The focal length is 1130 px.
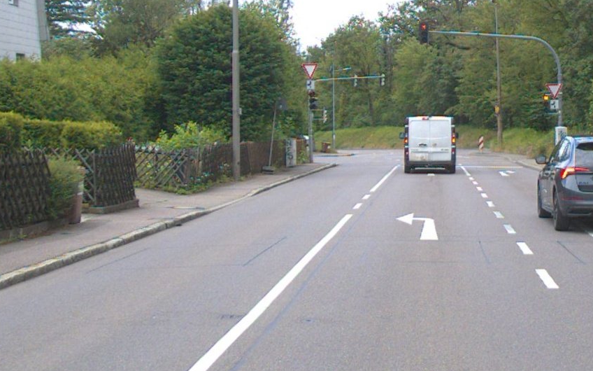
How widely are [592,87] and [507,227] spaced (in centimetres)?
4245

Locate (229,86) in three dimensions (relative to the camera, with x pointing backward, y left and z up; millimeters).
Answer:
(-38343, 2197, 3174)

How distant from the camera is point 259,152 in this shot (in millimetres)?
39086

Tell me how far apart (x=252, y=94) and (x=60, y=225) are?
67.5 ft

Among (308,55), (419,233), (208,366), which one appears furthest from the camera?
(308,55)

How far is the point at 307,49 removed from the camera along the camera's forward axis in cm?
5336

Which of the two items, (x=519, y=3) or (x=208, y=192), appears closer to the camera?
(x=208, y=192)

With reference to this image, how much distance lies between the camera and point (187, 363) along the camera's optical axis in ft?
25.8

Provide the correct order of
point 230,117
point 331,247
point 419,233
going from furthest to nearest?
point 230,117 → point 419,233 → point 331,247

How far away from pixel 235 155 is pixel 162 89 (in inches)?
248

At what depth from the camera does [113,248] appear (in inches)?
646

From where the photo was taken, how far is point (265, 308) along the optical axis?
10.2 m

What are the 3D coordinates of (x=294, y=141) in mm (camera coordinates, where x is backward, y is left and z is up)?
(-46492, 45, 1700)

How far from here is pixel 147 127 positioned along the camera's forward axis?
38872 millimetres

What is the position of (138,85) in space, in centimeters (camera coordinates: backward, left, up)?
(-3958, 536, 328)

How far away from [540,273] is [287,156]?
113 ft

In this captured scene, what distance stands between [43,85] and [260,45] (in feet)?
31.7

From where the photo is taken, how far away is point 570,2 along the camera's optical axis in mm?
60078

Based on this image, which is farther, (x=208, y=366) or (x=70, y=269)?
(x=70, y=269)

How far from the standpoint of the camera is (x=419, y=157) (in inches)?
1561

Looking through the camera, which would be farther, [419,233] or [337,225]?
[337,225]

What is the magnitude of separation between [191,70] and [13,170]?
875 inches

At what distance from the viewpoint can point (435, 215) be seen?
66.7ft
